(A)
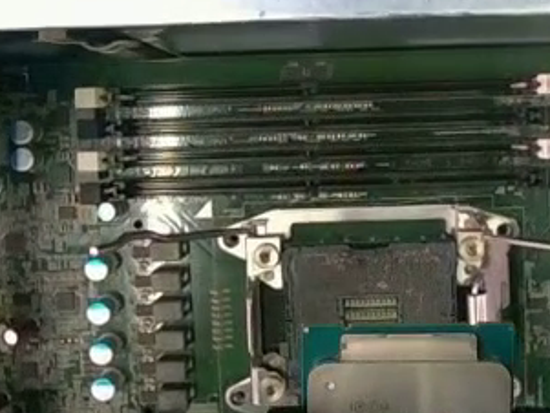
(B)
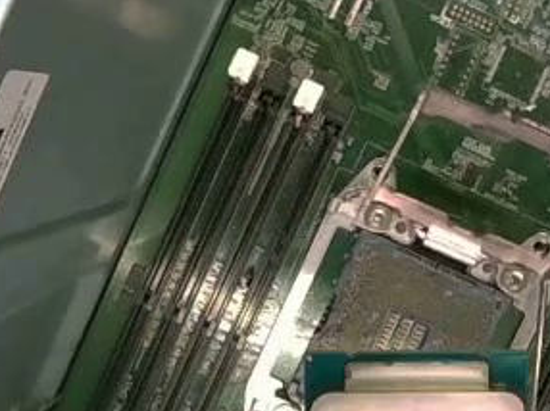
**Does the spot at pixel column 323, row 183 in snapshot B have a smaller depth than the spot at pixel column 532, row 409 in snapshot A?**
No

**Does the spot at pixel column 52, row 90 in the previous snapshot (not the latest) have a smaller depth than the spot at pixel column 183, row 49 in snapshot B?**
No

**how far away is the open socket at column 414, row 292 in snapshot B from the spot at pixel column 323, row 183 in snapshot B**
4.4 centimeters

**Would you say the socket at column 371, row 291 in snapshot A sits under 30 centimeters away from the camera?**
Yes

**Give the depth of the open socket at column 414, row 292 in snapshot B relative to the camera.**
23.7 centimeters

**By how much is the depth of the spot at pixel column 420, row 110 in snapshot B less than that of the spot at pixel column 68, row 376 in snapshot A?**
4.2 centimeters

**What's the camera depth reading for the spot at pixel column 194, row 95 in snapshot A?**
25.0 centimeters

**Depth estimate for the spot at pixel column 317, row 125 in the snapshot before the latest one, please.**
24.6 centimeters

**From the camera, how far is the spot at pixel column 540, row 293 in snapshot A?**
24.7 centimeters

